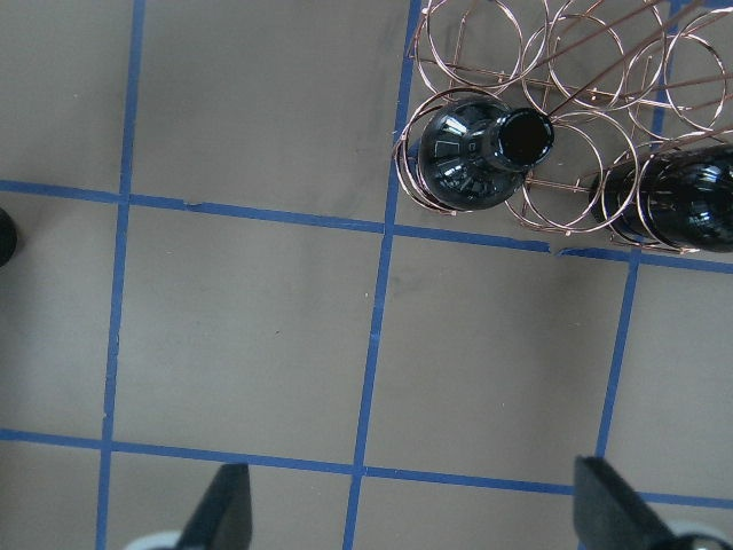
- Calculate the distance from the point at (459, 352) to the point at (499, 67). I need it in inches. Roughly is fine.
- about 11 in
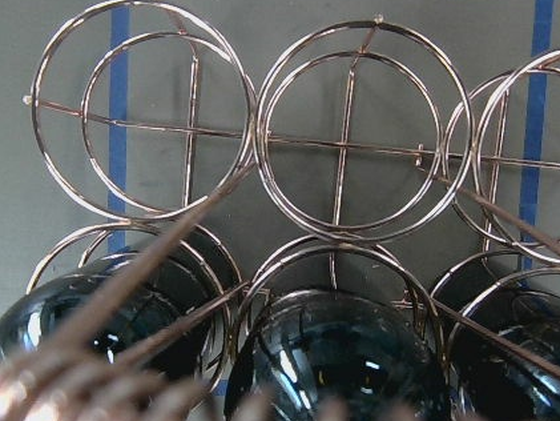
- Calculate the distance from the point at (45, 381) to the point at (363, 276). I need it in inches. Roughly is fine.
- about 10 in
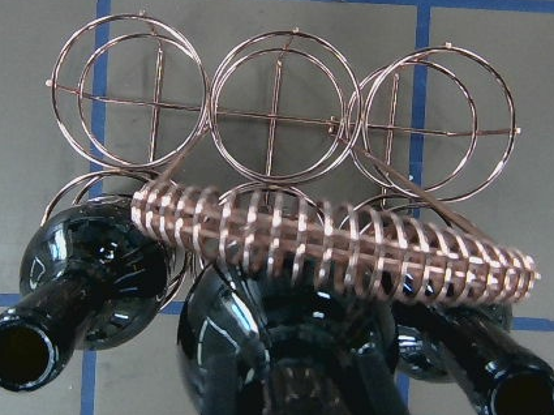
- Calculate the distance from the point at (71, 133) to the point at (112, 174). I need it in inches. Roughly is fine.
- about 2 in
